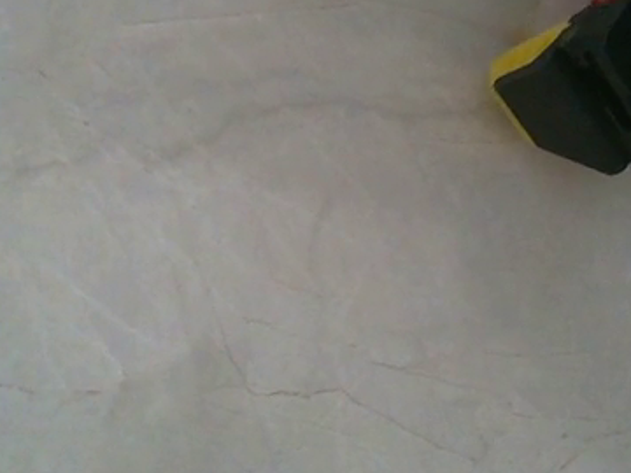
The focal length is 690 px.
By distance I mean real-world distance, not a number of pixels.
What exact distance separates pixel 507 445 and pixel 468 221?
3.54 inches

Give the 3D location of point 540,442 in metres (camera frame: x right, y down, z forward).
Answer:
(0.088, 0.081, 0.277)

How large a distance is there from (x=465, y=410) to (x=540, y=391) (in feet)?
0.107

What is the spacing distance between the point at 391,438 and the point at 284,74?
0.506ft

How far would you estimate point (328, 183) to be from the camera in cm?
28.5

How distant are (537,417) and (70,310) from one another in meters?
0.187

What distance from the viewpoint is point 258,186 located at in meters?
0.280

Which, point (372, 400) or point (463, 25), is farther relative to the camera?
point (463, 25)

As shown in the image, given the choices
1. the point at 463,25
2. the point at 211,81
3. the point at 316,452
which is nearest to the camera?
the point at 316,452

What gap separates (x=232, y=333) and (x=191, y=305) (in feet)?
0.062

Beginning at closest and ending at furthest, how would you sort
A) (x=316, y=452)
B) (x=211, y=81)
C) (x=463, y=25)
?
(x=316, y=452) < (x=211, y=81) < (x=463, y=25)

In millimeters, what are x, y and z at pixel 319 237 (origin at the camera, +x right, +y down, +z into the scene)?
(2, 0, 280)

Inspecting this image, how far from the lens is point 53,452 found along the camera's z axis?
251 millimetres

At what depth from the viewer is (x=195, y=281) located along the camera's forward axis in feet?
0.884

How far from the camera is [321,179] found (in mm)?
285

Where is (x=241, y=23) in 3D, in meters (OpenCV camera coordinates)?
(-0.032, -0.092, 0.292)

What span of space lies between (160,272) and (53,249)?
0.138 feet

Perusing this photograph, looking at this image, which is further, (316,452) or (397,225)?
(397,225)

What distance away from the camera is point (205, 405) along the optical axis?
10.31 inches

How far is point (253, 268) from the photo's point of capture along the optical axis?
274 millimetres

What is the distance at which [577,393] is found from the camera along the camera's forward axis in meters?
0.283

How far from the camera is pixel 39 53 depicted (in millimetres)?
277

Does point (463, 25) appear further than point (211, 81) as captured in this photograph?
Yes
